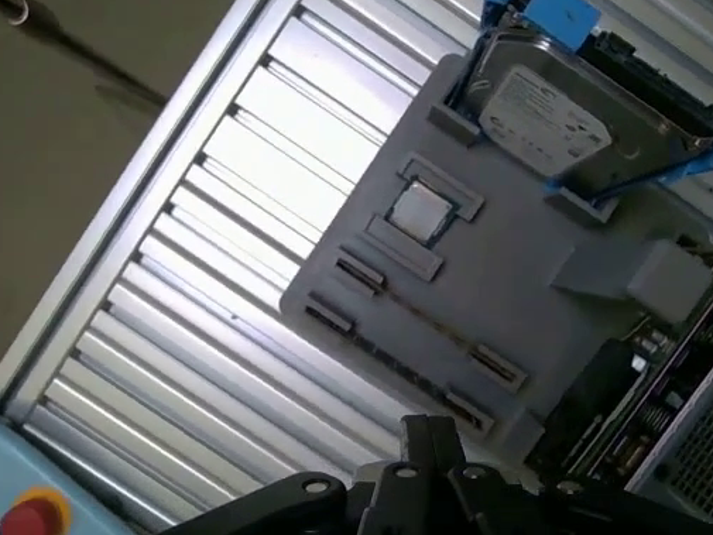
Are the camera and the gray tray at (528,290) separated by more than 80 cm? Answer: no
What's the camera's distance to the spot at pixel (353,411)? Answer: about 38.1 cm
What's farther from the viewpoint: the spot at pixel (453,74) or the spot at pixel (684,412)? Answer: the spot at pixel (453,74)
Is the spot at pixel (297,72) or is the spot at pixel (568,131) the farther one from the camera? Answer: the spot at pixel (297,72)
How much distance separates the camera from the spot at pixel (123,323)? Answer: about 39.0 cm
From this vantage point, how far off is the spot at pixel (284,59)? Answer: about 37.7 cm
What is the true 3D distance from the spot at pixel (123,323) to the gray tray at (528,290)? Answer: about 27.6 cm
